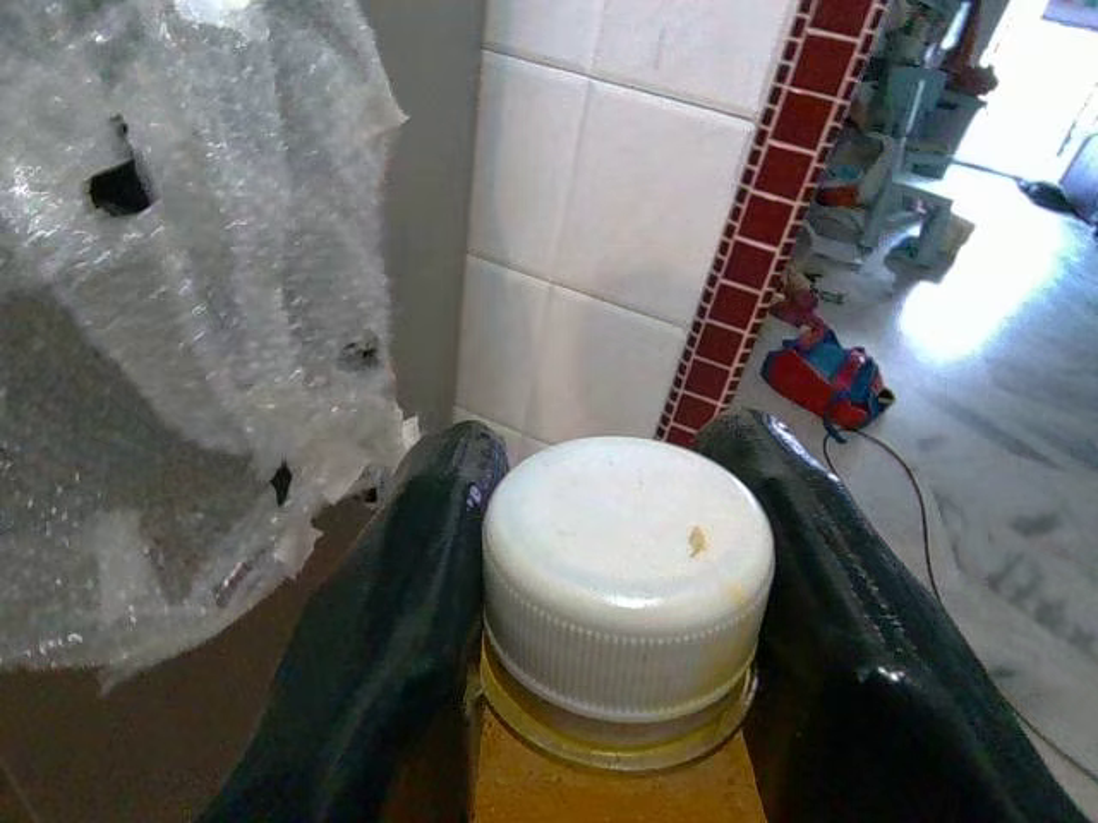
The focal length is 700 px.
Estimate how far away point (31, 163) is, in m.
0.240
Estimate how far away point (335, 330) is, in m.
0.358
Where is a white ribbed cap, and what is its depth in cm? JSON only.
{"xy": [630, 549], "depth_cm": 6.4}
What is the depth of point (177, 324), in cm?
28.6
